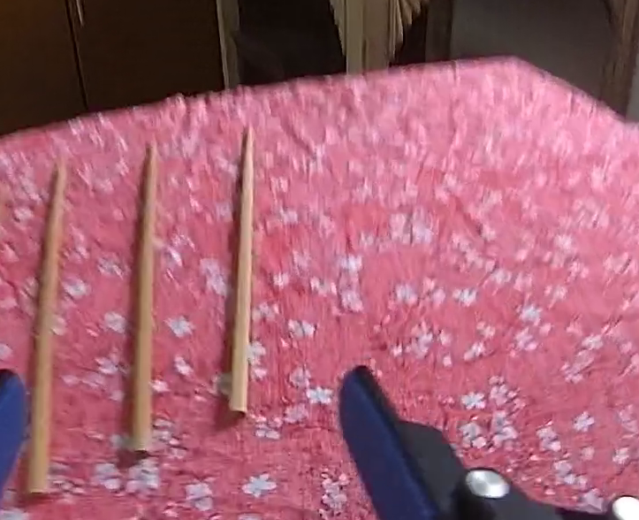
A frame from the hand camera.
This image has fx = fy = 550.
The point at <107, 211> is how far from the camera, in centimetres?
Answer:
31.5
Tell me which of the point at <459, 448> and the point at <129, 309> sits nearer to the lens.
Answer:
point at <459, 448>
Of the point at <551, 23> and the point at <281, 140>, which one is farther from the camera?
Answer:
point at <551, 23>
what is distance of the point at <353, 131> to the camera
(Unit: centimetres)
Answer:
42.0
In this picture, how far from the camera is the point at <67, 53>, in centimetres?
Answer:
125.0
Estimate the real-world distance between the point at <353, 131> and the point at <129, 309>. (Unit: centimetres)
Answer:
24.3
